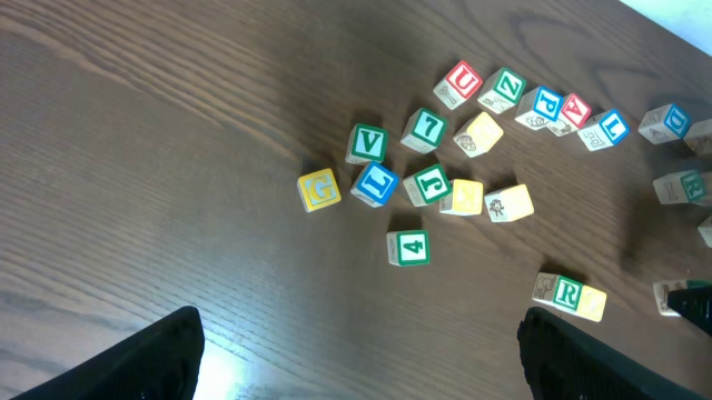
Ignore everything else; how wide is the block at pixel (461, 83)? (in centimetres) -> 4.2 cm.
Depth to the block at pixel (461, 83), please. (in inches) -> 13.8 in.
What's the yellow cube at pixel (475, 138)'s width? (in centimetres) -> 4.0 cm.
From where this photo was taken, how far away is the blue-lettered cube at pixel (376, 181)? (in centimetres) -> 32.2 cm.
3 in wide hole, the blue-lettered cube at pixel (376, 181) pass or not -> Yes.
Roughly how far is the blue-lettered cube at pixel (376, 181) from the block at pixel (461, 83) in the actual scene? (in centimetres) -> 13.1 cm.
